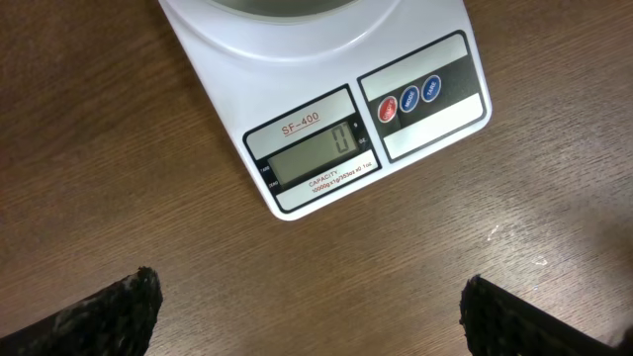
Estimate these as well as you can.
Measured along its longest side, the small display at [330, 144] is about 5.1 centimeters.
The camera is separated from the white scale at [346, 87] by 18.2 centimeters.
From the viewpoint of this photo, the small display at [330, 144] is 19.0 centimeters away.
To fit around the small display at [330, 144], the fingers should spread 1.8 centimeters.
